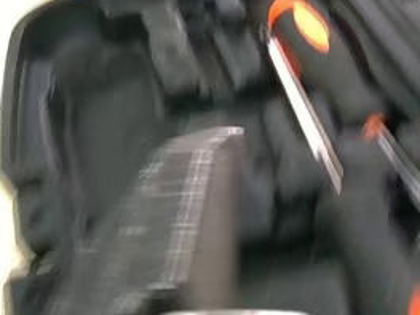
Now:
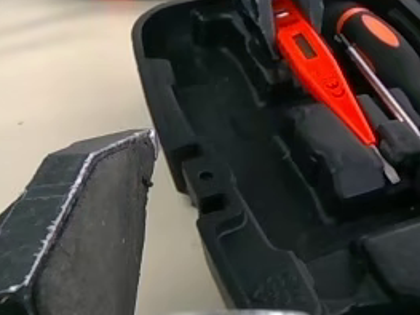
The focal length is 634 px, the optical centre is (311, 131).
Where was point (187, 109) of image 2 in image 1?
[72, 120]
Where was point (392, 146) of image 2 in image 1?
[291, 170]
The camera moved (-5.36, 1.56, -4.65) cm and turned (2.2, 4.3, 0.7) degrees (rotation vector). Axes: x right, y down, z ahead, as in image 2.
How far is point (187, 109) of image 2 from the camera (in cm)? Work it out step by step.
Match in image 1: (72, 120)
Lens distortion: small
Corrected for the turn = (72, 120) rotated by (-2.2, -4.3, -0.7) degrees = (16, 148)
Disparity in x = 16 - 187 = -171 px
Pixels from centre = 16 - 311 = -295 px
Depth = (focal length * move right - pixels from centre * move ahead) / disparity = (634 * (-5.36) - (-295) * (-4.65)) / (-171) = (-3398.24 - 1371.75) / (-171) = -4769.99 / (-171) = 27.9 cm
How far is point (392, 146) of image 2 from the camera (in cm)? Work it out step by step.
Match in image 1: (291, 170)
Lens distortion: small
Corrected for the turn = (291, 170) rotated by (-2.2, -4.3, -0.7) degrees = (244, 195)
Disparity in x = 244 - 392 = -148 px
Pixels from centre = 244 - 311 = -67 px
Depth = (focal length * move right - pixels from centre * move ahead) / disparity = (634 * (-5.36) - (-67) * (-4.65)) / (-148) = (-3398.24 - 311.55) / (-148) = -3709.79 / (-148) = 25.1 cm
